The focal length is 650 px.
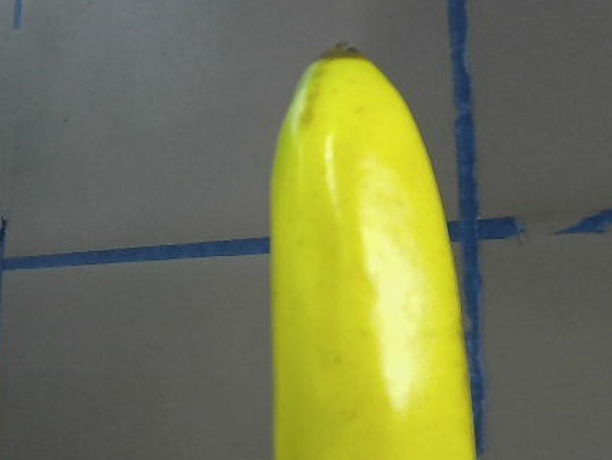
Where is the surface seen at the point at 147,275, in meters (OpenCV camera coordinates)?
(-0.106, 0.030, 0.440)

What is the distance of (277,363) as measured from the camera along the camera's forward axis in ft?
0.42

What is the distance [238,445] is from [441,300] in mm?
286

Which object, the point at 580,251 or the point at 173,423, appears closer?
the point at 580,251

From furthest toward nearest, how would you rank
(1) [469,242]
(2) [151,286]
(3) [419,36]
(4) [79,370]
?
(4) [79,370], (2) [151,286], (3) [419,36], (1) [469,242]

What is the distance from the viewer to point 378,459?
0.11m

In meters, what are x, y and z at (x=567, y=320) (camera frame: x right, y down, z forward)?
(0.113, 0.039, 0.283)

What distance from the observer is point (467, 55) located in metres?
0.33

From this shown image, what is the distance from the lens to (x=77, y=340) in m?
0.47

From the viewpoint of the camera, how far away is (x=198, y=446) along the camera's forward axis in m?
0.40

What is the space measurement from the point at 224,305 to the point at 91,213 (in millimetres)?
149

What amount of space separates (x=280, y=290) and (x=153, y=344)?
0.32 meters

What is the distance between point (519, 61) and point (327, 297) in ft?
0.77

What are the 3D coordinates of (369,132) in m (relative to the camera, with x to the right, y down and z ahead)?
(0.013, -0.020, 0.131)

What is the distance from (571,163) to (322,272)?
0.21m

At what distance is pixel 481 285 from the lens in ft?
1.01

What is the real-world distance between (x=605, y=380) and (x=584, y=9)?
165 millimetres

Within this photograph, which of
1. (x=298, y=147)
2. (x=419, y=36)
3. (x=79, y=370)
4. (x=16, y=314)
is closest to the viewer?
(x=298, y=147)

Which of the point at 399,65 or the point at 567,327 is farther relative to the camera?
the point at 399,65

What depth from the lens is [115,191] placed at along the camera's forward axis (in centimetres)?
47.0

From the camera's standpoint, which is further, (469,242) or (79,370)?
(79,370)

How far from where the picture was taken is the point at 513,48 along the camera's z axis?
1.024 feet

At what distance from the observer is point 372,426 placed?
0.367 ft
